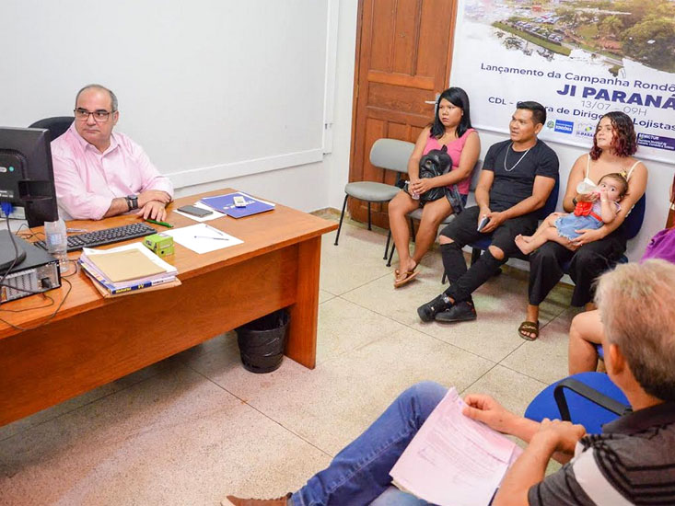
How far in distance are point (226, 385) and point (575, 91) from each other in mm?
2655

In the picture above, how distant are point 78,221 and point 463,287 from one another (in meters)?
2.01

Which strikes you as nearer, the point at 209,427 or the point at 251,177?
the point at 209,427

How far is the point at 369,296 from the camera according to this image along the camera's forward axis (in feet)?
11.9

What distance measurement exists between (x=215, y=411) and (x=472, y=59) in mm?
2835

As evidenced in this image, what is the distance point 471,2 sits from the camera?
3.85 m

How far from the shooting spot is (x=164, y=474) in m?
2.10

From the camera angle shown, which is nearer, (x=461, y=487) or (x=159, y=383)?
(x=461, y=487)

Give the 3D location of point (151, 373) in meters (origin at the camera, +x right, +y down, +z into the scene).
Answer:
(-0.84, 0.55, 2.70)

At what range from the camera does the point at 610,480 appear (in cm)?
101

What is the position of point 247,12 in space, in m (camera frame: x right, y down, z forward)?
(-0.59, -1.59, 3.93)

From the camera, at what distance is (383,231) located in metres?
4.80

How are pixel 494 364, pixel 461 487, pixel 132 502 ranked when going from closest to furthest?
pixel 461 487 < pixel 132 502 < pixel 494 364

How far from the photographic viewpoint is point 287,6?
4174 mm

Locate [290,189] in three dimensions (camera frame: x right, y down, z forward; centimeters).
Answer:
(-37, -50, 471)

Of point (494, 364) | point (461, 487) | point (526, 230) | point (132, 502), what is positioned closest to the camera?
point (461, 487)

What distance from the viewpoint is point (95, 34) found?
3.22 m

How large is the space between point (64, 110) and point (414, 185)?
2109 mm

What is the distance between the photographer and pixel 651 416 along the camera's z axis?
41.3 inches

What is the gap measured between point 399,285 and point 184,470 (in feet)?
6.50

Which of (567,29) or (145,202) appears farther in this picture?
(567,29)

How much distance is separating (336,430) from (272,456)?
0.29 meters

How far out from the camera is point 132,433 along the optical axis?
2.31 meters
